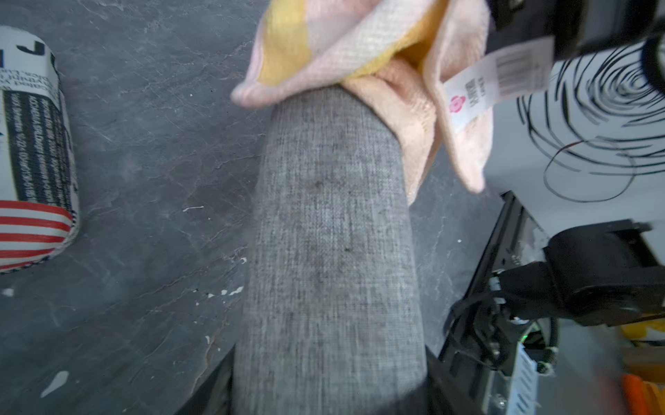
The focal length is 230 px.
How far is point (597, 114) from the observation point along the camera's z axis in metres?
0.42

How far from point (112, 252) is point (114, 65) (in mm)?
171

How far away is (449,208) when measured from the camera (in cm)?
38.9

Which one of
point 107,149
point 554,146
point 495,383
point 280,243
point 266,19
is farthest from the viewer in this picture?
point 554,146

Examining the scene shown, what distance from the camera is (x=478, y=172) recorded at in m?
0.13

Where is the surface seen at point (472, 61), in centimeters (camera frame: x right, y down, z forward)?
(6.2, -6.1, 10.1)

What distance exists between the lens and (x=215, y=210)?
0.663 ft

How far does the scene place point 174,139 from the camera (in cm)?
21.2

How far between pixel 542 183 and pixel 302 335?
25.61 inches

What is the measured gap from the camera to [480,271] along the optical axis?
351mm

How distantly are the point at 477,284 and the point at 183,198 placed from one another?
37.5 centimetres

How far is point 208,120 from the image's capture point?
0.24 metres

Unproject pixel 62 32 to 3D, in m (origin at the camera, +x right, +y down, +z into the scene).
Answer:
(-0.236, -0.147, 0.205)

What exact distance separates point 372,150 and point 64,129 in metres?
0.21

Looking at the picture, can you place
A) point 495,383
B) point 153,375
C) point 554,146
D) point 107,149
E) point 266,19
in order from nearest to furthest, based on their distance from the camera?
1. point 266,19
2. point 153,375
3. point 107,149
4. point 495,383
5. point 554,146

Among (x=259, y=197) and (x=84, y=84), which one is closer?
(x=259, y=197)

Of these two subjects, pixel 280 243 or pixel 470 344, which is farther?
pixel 470 344

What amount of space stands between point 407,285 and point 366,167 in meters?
0.04

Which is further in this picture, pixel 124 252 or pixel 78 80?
pixel 78 80

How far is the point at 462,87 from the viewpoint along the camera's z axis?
102 millimetres

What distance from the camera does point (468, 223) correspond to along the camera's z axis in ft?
1.31

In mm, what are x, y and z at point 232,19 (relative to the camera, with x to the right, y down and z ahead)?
(-138, -251, 327)

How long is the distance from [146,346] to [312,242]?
0.474 ft
